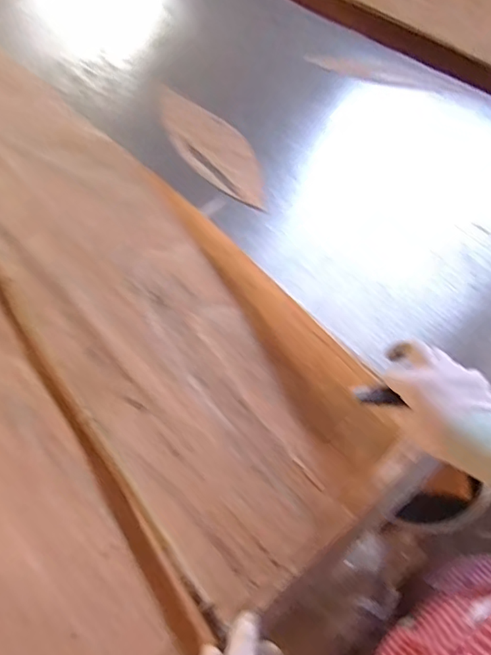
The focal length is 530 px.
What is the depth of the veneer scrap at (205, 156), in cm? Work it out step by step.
Edge pixels: (162, 86), (263, 210)
True size: about 27.4 cm
Size in pixels = sqrt((263 - 162)^2 + (210 - 86)^2) = 160 px
Distance = focal length * true size / size in pixels = 530 * 27.4 / 160 = 90.8 cm
